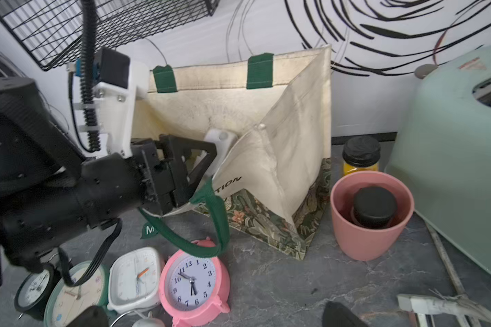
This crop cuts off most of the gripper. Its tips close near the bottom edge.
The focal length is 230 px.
| fingertip-to-pink cup at pixel 366,243 distance | 0.241 m |
